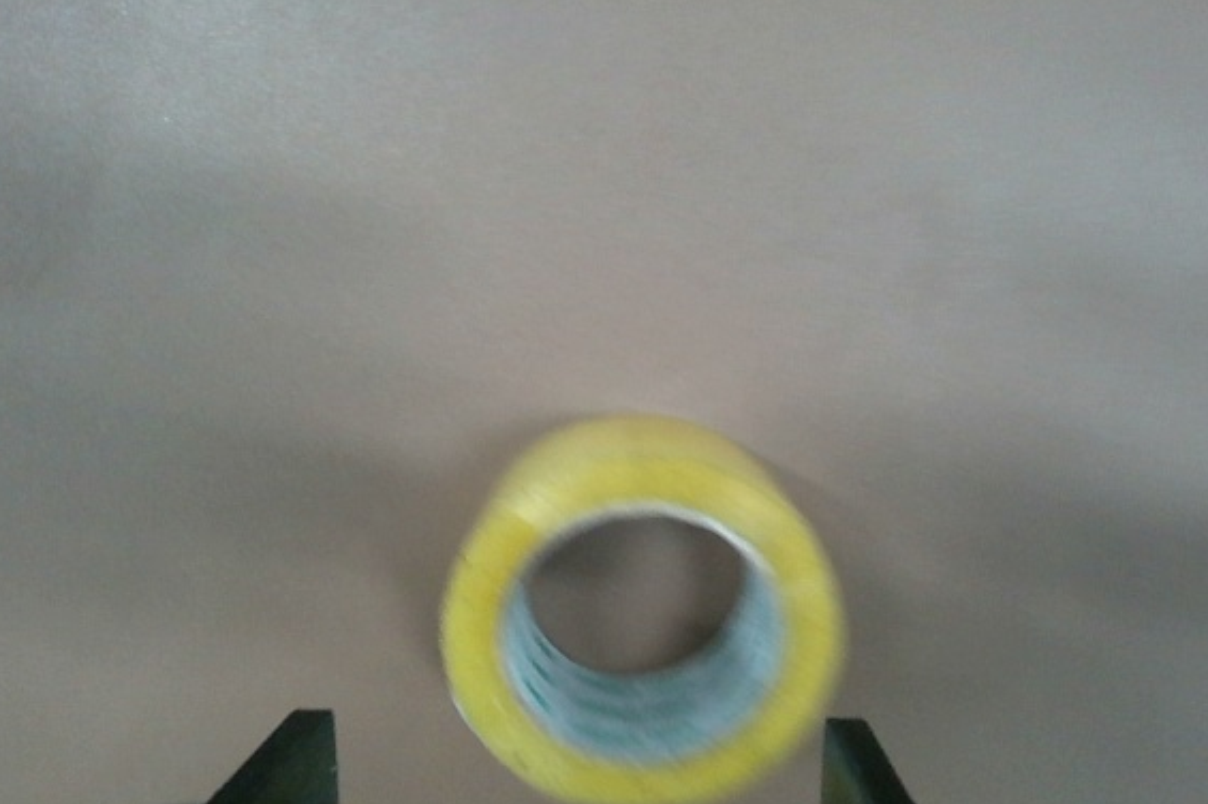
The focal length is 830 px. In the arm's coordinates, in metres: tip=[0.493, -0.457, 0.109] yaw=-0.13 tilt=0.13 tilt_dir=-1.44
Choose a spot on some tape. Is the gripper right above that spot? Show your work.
Tape: at (646, 610)
Going straight down, the gripper lands at: (590, 566)
Offset right in the picture ~ 0.019 m
Offset up in the picture ~ -0.016 m
Picture right, in the arm's axes = (cos(yaw), sin(yaw)) = (cos(-0.13), sin(-0.13)) = (0.992, -0.130)
Picture up, in the arm's axes = (-sin(yaw), cos(yaw)) = (0.130, 0.992)
Move = offset right * picture right + offset up * picture up = 0.019 * (0.992, -0.130) + (-0.016) * (0.130, 0.992) = (0.017, -0.018) m
New position = tip + move = (0.493, -0.457) + (0.017, -0.018) = (0.510, -0.475) m
Length of the move = sqrt(0.017**2 + (-0.018)**2) = 0.025 m
Lined up (within 0.02 m)? 0.025 >= 0.02, so no
